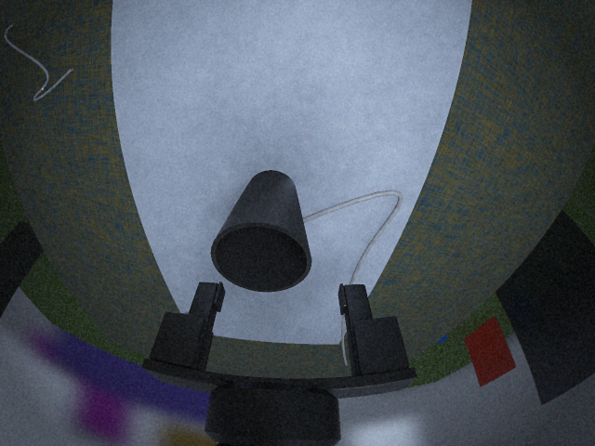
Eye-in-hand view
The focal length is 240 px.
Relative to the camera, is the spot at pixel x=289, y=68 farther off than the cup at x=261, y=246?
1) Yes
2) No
2
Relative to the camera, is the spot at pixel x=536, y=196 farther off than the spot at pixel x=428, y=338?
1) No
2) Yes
1
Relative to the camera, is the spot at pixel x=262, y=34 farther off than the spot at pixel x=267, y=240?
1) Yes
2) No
2
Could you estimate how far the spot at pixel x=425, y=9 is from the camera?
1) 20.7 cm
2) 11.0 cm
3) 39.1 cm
2
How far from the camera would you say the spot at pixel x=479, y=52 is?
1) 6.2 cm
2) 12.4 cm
2
